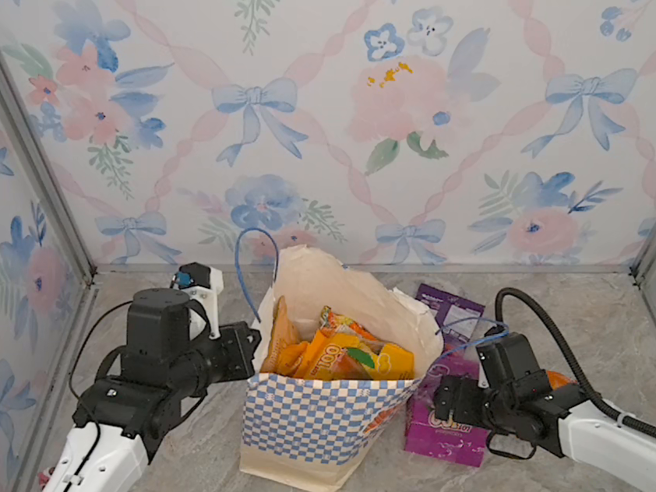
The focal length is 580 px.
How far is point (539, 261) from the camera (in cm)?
127.4
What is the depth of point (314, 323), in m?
1.020
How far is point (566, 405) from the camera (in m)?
0.647
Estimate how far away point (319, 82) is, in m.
0.964
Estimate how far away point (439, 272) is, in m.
1.235
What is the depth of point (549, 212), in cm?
116.6
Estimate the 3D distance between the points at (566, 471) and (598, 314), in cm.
37.0
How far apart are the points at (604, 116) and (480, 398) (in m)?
0.568
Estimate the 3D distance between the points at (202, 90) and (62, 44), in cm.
21.8
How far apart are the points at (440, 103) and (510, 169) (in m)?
0.204
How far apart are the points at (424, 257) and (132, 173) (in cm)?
61.3
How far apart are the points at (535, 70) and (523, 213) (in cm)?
29.9
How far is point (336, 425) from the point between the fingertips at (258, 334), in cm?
16.3
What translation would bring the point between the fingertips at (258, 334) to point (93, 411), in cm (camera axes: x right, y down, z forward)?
-12.1, 6.9, -25.3
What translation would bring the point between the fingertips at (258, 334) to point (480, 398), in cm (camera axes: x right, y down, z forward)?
30.7, 9.1, 2.4
